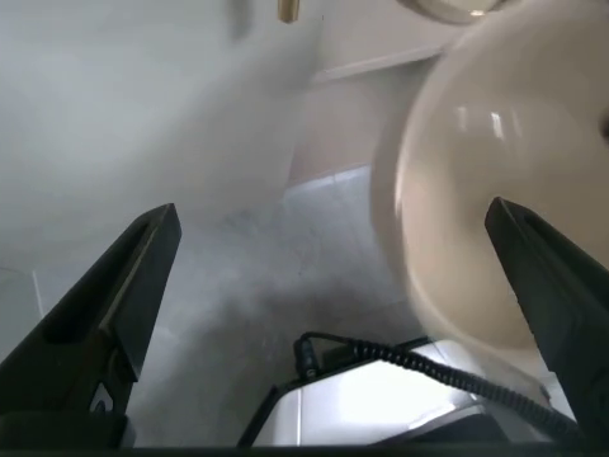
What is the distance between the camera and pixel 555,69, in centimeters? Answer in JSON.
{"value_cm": 18.7}
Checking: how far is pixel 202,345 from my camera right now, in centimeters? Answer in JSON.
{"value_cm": 70.2}
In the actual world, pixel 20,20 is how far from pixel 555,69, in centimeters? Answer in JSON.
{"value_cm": 25.1}
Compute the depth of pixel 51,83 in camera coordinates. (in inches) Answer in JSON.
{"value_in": 9.6}
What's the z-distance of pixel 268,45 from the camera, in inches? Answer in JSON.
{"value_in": 11.0}
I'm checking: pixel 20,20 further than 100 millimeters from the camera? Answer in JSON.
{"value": true}
